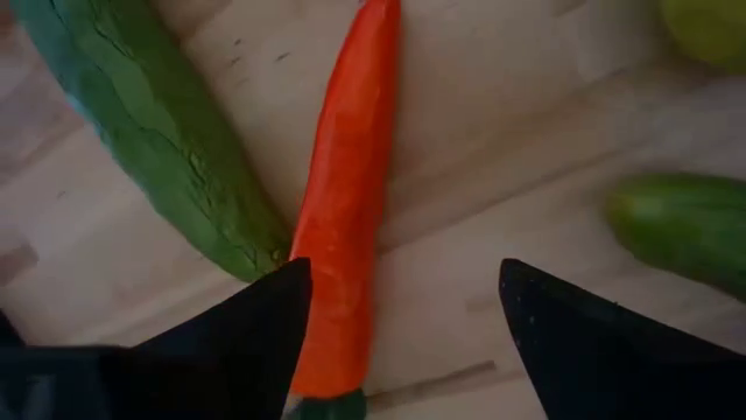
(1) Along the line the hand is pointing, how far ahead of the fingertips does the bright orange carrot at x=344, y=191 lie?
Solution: 1.1 inches
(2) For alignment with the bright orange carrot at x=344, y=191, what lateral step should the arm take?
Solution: 0.8 inches to the left
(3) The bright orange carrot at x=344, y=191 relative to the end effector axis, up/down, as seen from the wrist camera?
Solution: 0.7 inches up
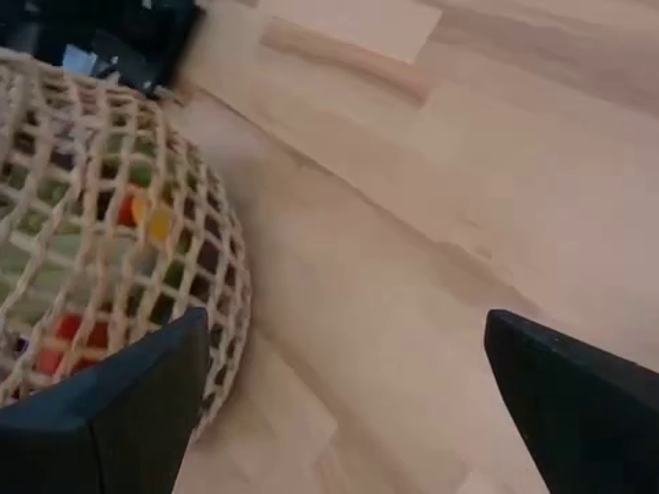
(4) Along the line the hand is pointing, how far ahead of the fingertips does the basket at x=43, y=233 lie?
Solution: 5.6 inches
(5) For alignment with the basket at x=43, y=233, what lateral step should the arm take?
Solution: 6.4 inches to the left
